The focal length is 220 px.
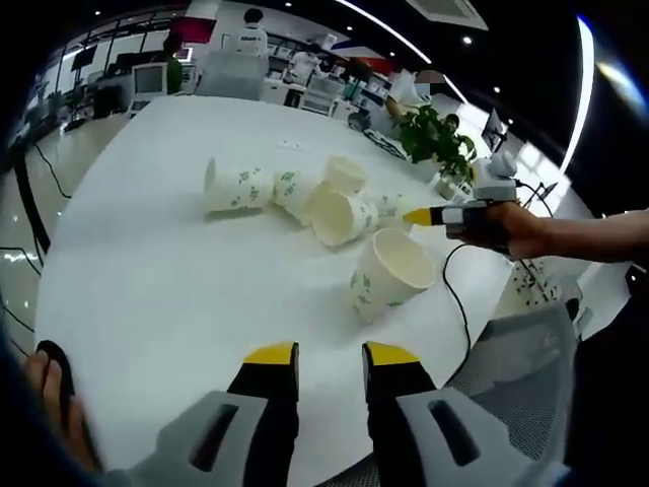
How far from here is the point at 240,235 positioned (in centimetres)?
25.1

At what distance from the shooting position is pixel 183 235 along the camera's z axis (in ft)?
0.696

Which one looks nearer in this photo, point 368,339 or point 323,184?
point 368,339

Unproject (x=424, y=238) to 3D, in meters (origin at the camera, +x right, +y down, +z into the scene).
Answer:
(0.209, -0.011, 0.442)

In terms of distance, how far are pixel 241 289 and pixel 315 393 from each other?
12.4 cm

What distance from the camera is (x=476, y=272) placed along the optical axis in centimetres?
45.0

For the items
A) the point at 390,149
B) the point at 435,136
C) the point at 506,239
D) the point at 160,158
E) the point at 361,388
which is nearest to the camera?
the point at 361,388

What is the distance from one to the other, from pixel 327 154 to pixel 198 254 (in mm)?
468

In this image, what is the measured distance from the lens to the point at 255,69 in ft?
3.349

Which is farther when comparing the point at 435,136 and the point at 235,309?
the point at 435,136

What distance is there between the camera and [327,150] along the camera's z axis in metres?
0.594

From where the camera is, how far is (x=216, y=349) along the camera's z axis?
15.1cm

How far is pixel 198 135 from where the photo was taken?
39.5 centimetres

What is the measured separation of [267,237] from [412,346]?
9.05 inches

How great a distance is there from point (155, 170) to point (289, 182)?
9.78 inches

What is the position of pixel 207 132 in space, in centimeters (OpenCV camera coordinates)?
(-30.5, -27.8, 41.9)

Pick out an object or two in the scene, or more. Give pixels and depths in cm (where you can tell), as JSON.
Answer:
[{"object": "round white table", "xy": [152, 274], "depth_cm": 16.4}, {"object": "grey chair", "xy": [517, 375]}, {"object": "lone cup", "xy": [231, 187], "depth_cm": 22.9}, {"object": "black cable", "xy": [459, 305]}, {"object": "potted plant", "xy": [434, 142], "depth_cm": 68.9}]

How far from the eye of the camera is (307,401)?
0.489 feet
